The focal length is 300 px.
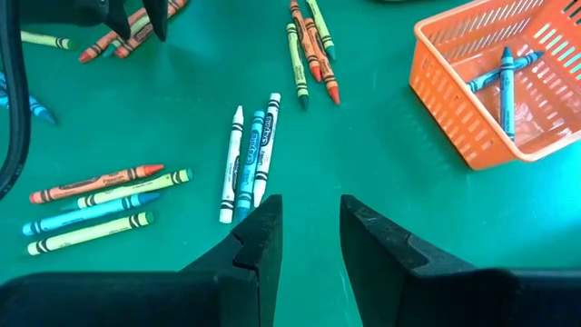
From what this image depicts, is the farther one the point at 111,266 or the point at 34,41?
the point at 34,41

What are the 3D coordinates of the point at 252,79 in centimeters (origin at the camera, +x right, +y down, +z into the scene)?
(-3.1, -6.9, 25.1)

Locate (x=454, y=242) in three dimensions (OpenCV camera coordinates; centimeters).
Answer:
(11.3, 5.6, 20.0)

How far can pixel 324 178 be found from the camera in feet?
0.71

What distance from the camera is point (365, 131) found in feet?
0.76

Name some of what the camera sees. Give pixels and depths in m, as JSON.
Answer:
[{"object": "orange basket", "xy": [458, 82], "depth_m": 0.182}]

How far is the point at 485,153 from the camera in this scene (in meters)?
0.19

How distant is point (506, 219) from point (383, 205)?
86 millimetres

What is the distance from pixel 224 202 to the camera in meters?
0.20

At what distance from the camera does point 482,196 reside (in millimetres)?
212

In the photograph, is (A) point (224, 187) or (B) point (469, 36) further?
(B) point (469, 36)

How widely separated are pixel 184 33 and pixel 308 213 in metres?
0.20

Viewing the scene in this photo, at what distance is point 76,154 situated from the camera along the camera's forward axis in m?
0.23

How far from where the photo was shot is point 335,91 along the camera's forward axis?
0.24 m

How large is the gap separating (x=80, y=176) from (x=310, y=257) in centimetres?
17.8

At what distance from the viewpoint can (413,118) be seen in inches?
9.32

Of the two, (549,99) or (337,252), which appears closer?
(337,252)

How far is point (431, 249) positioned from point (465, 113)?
0.518 feet
